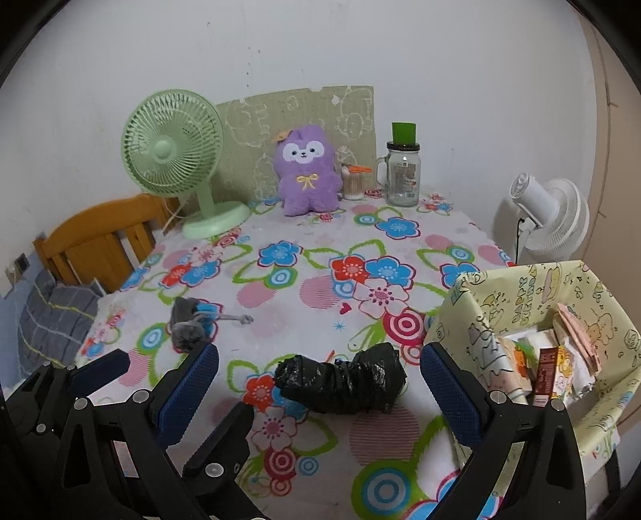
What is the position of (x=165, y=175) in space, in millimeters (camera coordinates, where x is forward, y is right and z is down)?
(362, -279, -182)

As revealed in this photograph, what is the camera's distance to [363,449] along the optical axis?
0.512 ft

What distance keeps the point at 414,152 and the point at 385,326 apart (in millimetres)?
382

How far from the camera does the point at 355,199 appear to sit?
566mm

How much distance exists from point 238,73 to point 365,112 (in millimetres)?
333

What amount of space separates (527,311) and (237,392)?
29.5 centimetres

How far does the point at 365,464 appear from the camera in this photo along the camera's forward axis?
0.477ft

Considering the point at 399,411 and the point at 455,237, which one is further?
the point at 455,237

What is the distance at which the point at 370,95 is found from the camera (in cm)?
48.1

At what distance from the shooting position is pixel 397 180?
47.9 cm

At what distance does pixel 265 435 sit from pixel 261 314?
0.149 metres

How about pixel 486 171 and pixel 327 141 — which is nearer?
pixel 327 141

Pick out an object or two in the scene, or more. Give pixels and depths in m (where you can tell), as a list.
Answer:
- white fan [549, 216]
- small toothpick holder [353, 184]: 0.542 m
- flowered tablecloth [305, 264]: 0.367 m
- yellow-green patterned box [521, 304]: 0.170 m

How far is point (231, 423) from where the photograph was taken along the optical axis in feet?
0.290

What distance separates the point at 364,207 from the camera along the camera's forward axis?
520 mm

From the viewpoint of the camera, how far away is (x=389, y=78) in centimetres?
45.0

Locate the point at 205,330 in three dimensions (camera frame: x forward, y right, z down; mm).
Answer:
(277, -139, 69)

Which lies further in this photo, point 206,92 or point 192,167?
point 206,92
